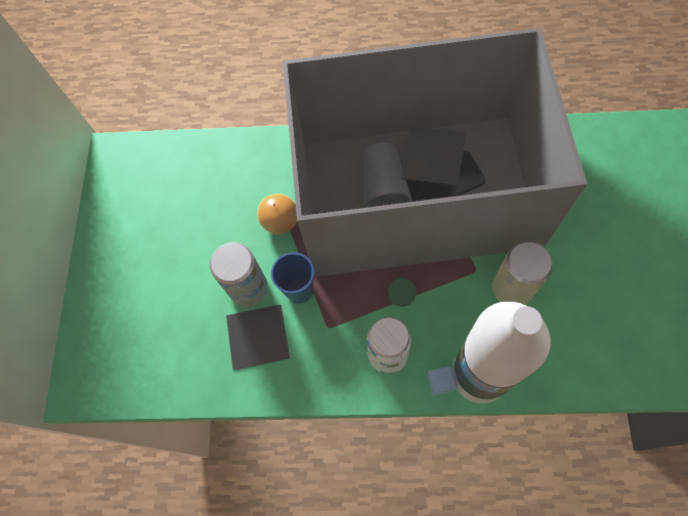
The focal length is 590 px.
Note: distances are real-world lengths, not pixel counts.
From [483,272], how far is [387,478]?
3.288ft

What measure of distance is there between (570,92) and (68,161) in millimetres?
1815

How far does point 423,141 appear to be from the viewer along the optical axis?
0.96 meters

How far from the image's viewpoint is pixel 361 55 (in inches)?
33.98

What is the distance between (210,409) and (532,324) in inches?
20.62

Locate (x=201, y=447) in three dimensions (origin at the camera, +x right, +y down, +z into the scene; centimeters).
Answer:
(-41.5, 55.2, 171.8)

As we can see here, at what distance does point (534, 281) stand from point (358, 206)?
12.98 inches

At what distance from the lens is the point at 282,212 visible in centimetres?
95.3

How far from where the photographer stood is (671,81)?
2175 millimetres

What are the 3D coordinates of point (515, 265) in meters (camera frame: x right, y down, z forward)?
(0.243, 0.011, 0.832)

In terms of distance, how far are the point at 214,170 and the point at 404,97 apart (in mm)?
360

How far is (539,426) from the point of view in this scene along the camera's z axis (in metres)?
1.76

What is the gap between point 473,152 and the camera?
1.04m

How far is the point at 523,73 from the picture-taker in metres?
0.94

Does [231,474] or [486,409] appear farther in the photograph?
[231,474]

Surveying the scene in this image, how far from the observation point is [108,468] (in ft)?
5.88

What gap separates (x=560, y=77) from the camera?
2.21 metres

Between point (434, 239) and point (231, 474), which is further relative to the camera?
point (231, 474)

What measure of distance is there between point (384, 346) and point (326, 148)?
41.4 centimetres

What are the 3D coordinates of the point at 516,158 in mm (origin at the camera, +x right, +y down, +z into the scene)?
(301, -174, 1028)
